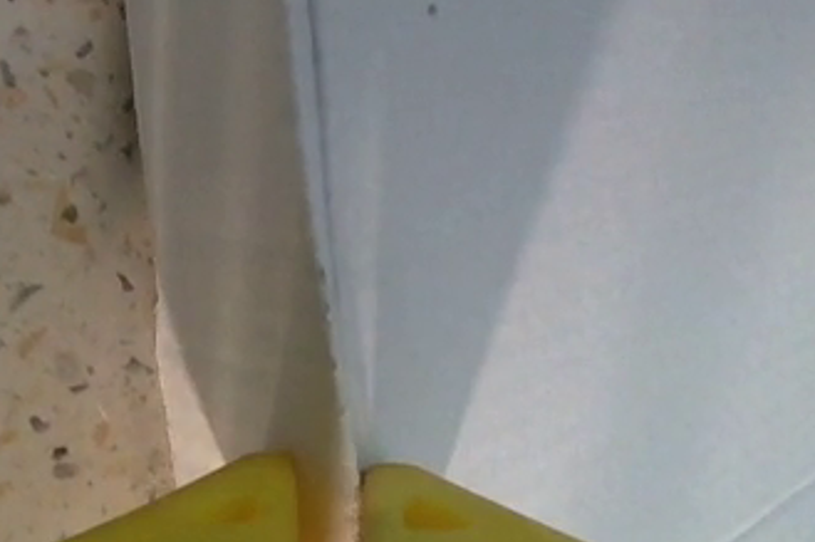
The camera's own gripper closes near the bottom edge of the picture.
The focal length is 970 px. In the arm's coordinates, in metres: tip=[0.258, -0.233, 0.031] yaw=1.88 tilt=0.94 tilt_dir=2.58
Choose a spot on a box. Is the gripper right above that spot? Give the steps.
Box: at (613, 120)
Spot straight below the gripper: (188, 481)
Error right in the picture ≈ 0.042 m
Error up in the picture ≈ 0.042 m
Picture right, in the arm's axes = (cos(yaw), sin(yaw)) = (cos(1.88), sin(1.88)) = (-0.304, 0.953)
Picture up, in the arm's axes = (-sin(yaw), cos(yaw)) = (-0.953, -0.304)
Move = error right * picture right + error up * picture up = 0.042 * (-0.304, 0.953) + 0.042 * (-0.953, -0.304) = (-0.053, 0.027) m
Target = tip + move = (0.258, -0.233) + (-0.053, 0.027) = (0.205, -0.206) m
Distance to move = sqrt((-0.053)^2 + 0.027^2) = 0.059 m
Lined up (within 0.02 m)? 0.059 >= 0.02, so no
